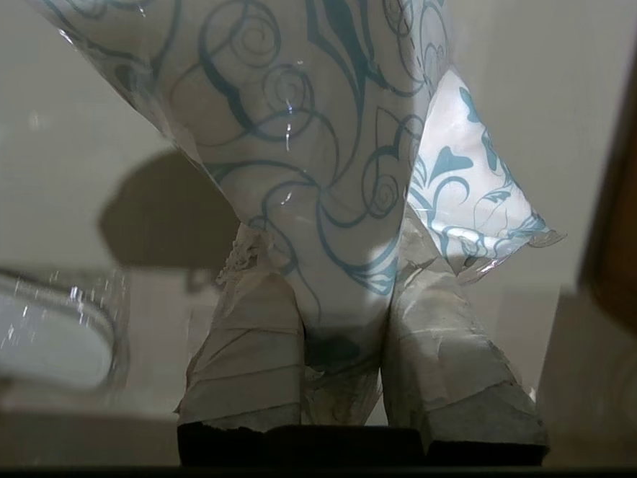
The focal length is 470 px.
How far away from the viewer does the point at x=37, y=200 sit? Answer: around 40.9 cm
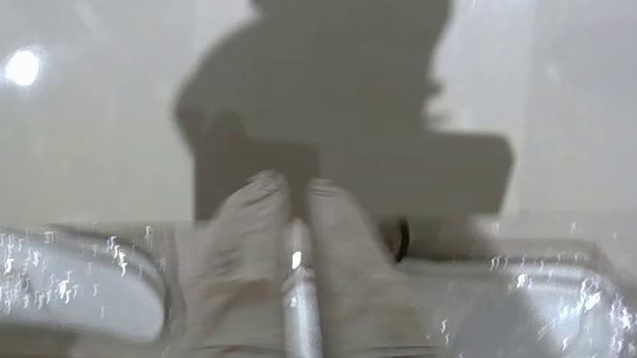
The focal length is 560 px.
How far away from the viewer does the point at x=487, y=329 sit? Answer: around 39.5 cm
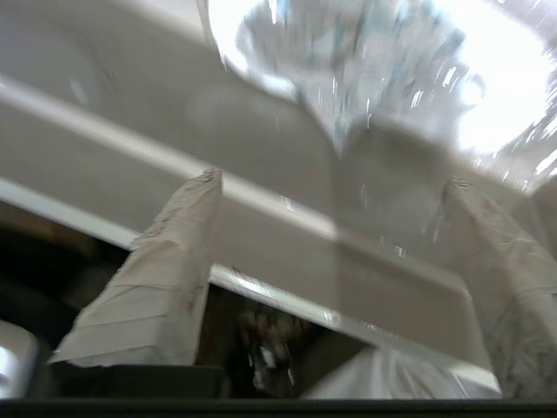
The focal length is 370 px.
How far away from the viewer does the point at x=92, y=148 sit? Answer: around 25.0 cm
